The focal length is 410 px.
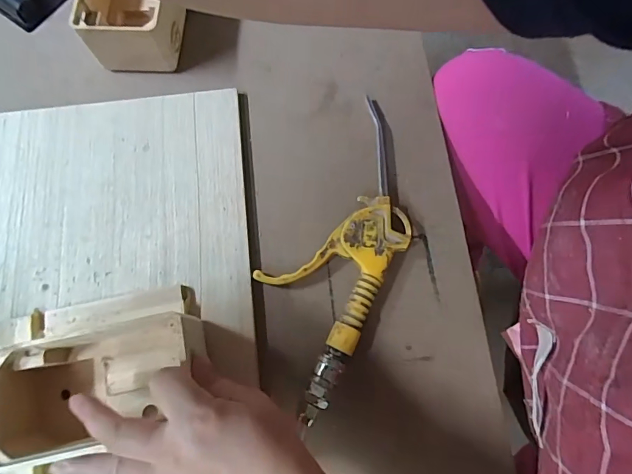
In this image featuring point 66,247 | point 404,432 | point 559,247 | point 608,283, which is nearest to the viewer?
point 608,283

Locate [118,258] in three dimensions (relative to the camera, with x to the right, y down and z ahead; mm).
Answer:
(-159, 17, 329)

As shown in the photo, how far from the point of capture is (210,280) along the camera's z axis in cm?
32.5

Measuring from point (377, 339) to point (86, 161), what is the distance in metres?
0.288

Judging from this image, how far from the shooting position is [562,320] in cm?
21.2

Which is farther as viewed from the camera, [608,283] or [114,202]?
[114,202]

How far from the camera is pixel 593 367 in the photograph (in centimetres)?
17.5

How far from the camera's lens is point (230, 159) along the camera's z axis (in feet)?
1.143

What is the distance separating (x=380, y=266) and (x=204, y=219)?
0.148 metres

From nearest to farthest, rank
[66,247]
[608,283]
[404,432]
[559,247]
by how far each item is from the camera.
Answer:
[608,283] < [559,247] < [404,432] < [66,247]

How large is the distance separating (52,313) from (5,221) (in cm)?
9.5

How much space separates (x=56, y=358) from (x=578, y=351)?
12.10 inches

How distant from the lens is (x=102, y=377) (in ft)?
0.945

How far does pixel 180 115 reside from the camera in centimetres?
35.6

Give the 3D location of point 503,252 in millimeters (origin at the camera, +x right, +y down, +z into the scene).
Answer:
(195, 16, 427)

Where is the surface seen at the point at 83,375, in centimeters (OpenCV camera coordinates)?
(-17.1, 10.1, 30.1)

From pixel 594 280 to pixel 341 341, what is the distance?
0.165 meters

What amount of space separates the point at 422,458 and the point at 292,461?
121 millimetres

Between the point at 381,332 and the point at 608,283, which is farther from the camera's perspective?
the point at 381,332

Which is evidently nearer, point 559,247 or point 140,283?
point 559,247

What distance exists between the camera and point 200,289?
323 mm

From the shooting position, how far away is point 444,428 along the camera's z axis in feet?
0.986

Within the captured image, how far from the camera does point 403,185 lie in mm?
353
